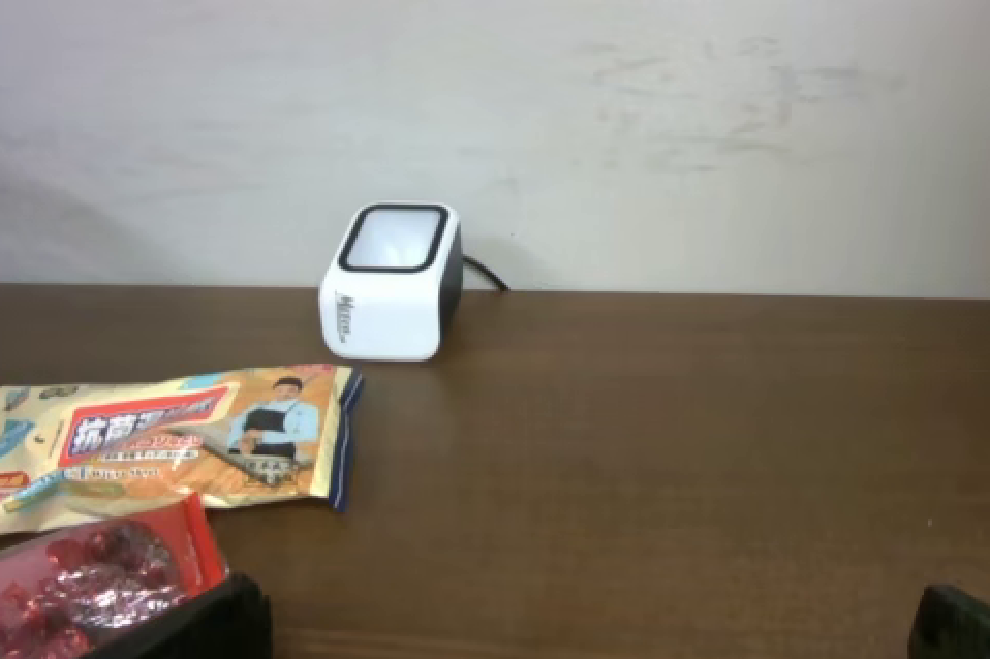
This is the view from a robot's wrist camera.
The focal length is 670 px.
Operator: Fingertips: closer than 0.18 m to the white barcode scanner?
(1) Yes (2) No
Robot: (2)
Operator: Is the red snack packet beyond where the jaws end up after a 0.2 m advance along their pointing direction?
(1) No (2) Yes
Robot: (1)
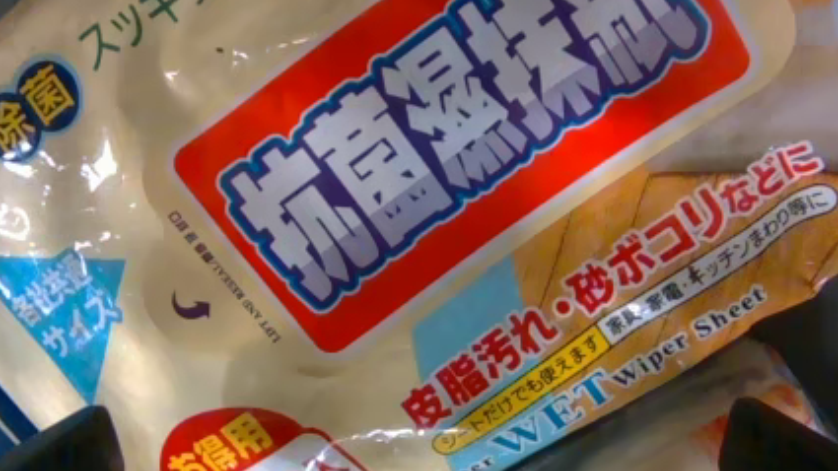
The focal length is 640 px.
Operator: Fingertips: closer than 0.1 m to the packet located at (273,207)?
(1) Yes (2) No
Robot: (1)
